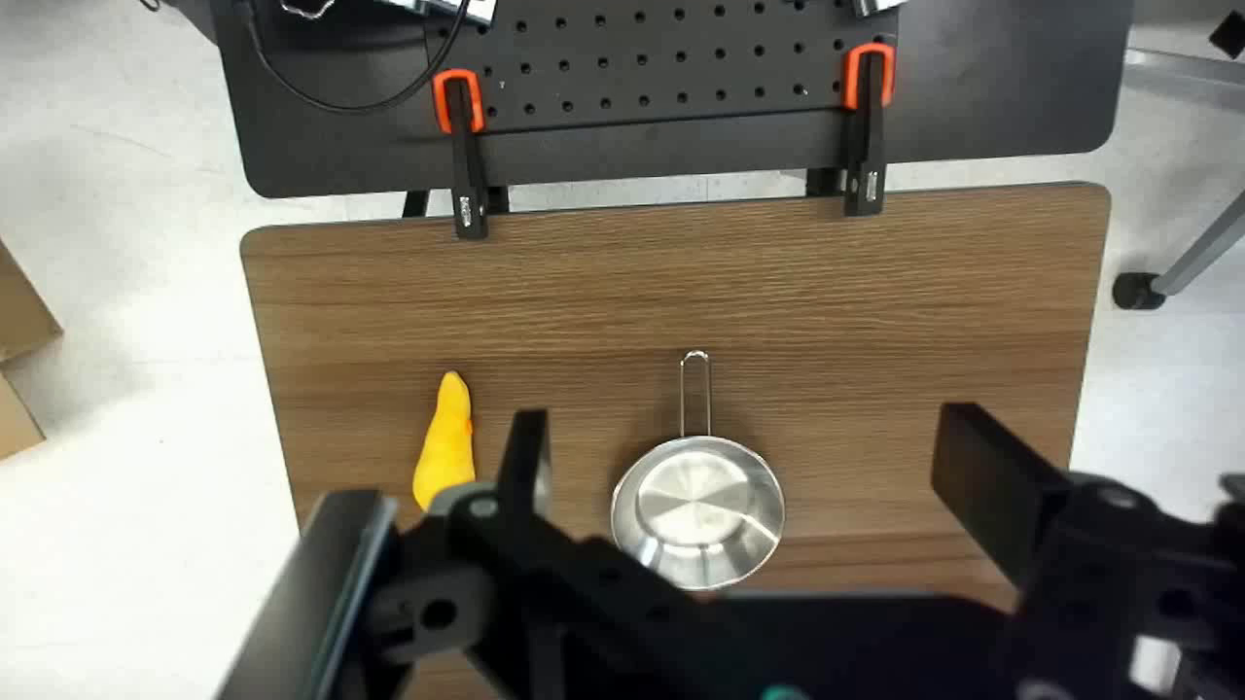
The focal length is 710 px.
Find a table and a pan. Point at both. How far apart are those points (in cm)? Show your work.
Table: pixel (604, 302), depth ≈ 53.4 cm
Pan: pixel (698, 509), depth ≈ 58.5 cm
Difference across the image ≈ 18.3 cm
Depth difference = 58.5 - 53.4 = 5.1 cm
Straight-line distance = √(difference across the image² + depth difference²) = √(18.3² + 5.1²) = 19.0 cm
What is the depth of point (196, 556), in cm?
144.4
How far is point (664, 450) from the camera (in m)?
0.556
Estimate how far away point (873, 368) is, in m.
0.552
